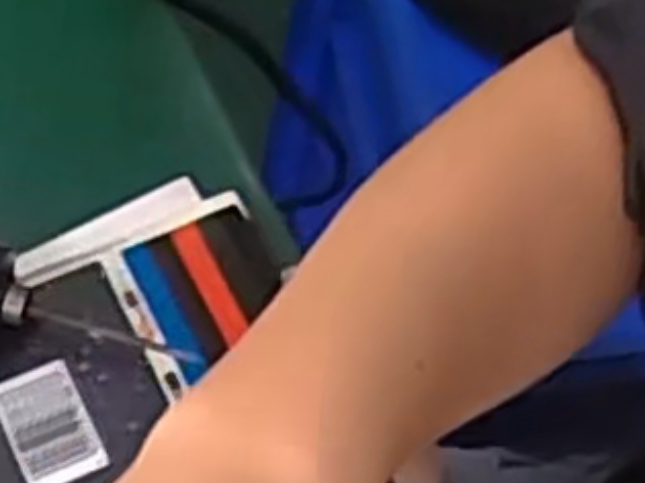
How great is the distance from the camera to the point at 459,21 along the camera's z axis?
2.327 feet

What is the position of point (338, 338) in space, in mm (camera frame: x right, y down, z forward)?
(4, 24, 345)

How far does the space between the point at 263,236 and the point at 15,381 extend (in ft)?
0.317

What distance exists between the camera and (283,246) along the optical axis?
469mm

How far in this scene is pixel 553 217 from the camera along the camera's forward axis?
1.355ft

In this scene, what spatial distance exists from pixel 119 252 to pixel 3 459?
8.0 cm

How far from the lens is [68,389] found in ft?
1.430

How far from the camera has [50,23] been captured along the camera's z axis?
50.5 centimetres

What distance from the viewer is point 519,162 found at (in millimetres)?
413

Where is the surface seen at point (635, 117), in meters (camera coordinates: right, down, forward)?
(0.091, -0.036, 0.413)

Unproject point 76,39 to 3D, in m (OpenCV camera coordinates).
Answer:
(-0.091, -0.075, 0.512)

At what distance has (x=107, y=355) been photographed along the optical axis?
44.1 cm

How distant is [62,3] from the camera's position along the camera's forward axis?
501mm

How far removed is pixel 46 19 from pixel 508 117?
0.589ft

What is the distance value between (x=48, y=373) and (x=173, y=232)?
6.6cm

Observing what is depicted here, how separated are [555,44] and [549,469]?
0.266m

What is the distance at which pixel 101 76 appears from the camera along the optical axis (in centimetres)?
52.0
